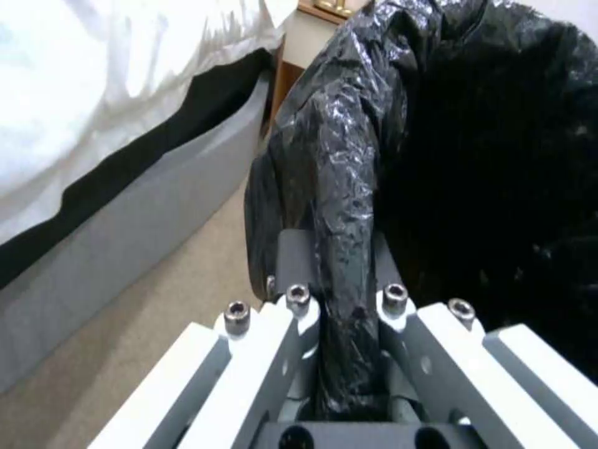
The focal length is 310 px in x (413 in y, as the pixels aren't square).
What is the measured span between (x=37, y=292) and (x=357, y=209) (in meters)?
0.54

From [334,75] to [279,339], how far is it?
0.270 feet

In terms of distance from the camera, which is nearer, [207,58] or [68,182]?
[68,182]

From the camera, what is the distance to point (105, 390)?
49.8cm

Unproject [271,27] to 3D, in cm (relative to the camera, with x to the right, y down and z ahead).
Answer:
(-8.2, -44.0, 90.3)

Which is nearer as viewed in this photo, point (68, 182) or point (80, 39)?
point (80, 39)

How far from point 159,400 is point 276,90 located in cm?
127.5

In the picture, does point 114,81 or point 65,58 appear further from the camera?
point 114,81

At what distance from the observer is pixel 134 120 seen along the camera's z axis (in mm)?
442

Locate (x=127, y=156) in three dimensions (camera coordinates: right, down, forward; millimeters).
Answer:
(-297, -87, 520)

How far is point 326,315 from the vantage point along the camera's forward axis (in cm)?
9.3

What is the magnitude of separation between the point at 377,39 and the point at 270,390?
10.7 centimetres

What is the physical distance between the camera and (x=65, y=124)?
0.31 metres

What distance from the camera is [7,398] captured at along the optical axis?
45.1 centimetres

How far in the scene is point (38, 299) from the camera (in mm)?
448

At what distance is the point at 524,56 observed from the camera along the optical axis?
0.15 m

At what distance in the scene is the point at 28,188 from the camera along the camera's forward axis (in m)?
0.29

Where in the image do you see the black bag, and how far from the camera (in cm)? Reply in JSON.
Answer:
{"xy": [346, 206], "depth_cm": 9.8}
